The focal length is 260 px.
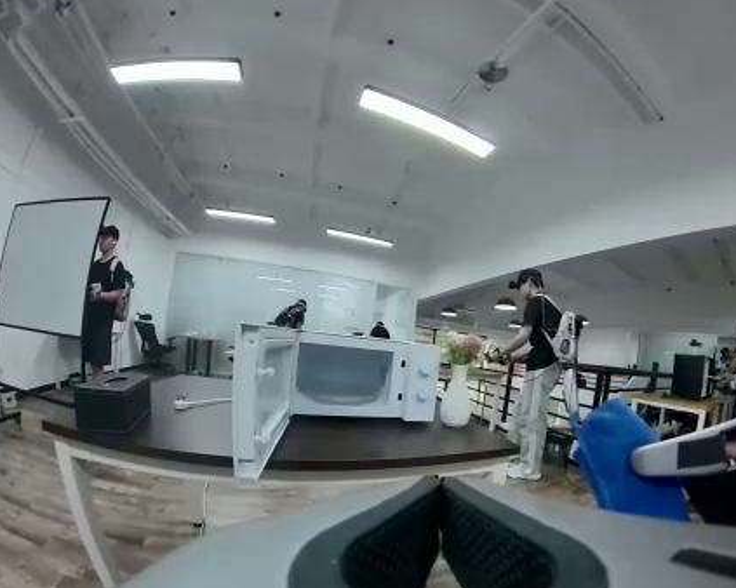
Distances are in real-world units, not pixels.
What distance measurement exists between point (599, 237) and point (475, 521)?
3.239 metres

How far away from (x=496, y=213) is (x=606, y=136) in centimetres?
198.1

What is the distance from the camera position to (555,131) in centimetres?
249.4

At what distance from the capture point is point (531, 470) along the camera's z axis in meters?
1.497

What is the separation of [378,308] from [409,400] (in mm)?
5434

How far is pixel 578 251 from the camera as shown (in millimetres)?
2387

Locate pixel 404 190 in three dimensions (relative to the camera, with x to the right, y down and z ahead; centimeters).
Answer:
(61.0, -192.3, 481.6)

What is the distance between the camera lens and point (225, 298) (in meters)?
5.429

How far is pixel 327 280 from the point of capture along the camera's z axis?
5968mm

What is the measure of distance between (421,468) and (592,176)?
347.0cm

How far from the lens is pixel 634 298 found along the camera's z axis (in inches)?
137.67

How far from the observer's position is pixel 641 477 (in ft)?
0.303

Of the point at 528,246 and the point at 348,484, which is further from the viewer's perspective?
the point at 528,246

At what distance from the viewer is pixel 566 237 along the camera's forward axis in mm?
2570

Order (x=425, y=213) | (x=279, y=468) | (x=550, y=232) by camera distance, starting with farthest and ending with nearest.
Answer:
(x=425, y=213) > (x=550, y=232) > (x=279, y=468)

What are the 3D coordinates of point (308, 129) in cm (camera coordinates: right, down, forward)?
(-94.0, -240.4, 377.5)

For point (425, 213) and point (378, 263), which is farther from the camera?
point (378, 263)

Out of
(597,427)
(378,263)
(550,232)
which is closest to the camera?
(597,427)

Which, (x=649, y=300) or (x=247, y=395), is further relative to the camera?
(x=649, y=300)

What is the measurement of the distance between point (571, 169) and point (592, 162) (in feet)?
0.963

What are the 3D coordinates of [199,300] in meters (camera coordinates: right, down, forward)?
(-3.471, 0.017, 5.286)

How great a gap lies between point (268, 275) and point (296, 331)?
5340 mm

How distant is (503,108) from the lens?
2515mm
